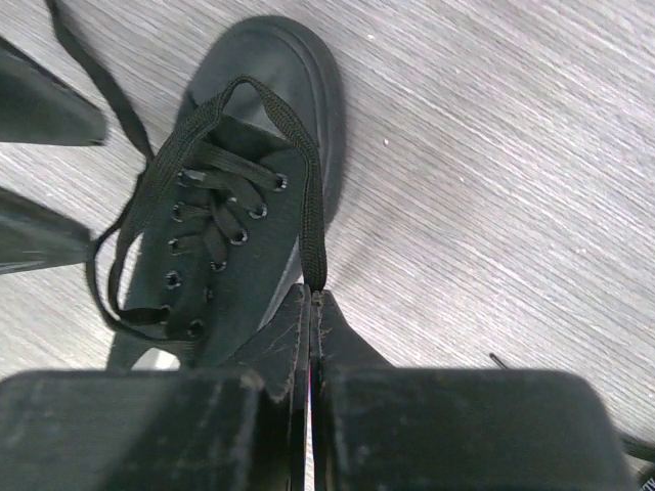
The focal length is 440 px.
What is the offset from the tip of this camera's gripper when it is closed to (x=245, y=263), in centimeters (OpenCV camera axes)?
(-3.5, -0.9, 6.9)

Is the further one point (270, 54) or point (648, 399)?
point (648, 399)

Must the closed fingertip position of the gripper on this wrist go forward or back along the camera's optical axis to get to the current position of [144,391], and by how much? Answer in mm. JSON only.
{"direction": "back", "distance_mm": 116}

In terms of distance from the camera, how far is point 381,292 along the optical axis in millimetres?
251

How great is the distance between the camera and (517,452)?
0.102ft

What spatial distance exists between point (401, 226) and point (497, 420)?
214mm

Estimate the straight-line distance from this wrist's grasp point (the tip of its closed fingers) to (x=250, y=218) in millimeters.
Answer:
77

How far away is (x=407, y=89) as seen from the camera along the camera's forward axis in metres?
0.232

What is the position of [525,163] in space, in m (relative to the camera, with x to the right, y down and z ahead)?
(0.102, -0.043, 0.230)

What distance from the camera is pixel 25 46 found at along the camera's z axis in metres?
0.255

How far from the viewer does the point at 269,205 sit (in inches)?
8.35

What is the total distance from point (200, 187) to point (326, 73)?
7.9 cm

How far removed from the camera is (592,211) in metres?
0.230

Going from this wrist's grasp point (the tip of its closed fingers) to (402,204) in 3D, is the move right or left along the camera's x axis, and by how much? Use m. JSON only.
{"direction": "right", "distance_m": 0.046}

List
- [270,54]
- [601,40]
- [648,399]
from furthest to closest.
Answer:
[648,399] → [601,40] → [270,54]

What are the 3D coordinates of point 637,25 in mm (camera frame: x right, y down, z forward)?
(149, -106, 214)

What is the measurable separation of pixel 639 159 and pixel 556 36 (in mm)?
74

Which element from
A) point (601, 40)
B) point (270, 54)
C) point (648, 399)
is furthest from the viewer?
point (648, 399)

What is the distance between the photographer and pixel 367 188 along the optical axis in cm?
24.3

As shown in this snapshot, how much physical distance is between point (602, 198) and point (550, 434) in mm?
236

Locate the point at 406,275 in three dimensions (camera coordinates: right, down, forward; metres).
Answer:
(0.044, 0.017, 0.248)

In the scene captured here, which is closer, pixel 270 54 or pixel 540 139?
pixel 270 54

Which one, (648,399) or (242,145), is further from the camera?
(648,399)

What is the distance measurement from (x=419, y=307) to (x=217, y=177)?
13.0 centimetres

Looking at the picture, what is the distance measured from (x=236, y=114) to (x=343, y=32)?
0.258 feet

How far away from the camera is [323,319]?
0.357 ft

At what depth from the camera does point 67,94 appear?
145 mm
